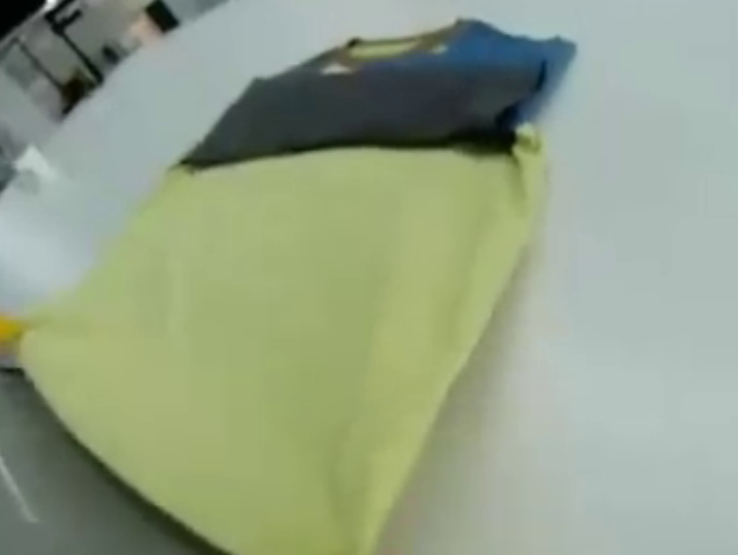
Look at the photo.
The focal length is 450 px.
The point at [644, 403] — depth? 5.5 inches
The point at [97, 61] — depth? 225.7 inches
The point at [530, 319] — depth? 7.0 inches
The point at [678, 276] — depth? 6.4 inches
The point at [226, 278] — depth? 9.8 inches
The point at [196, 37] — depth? 40.6 inches
